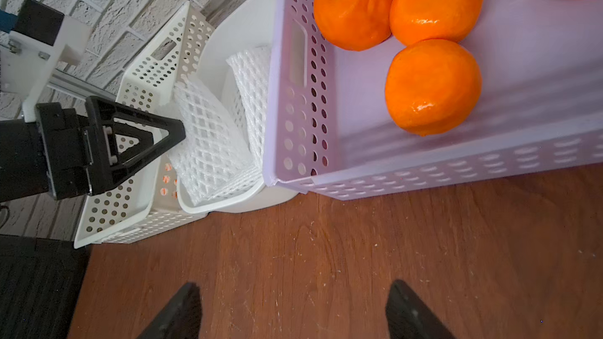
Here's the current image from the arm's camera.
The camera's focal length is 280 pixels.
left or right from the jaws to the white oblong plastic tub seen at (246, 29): left
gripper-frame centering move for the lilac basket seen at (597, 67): right 17.3 cm; up 4.9 cm
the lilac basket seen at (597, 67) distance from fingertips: 20.5 cm
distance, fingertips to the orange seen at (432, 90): 14.3 cm
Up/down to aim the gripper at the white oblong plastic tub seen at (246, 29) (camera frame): up
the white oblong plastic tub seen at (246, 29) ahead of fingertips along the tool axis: 33.4 cm
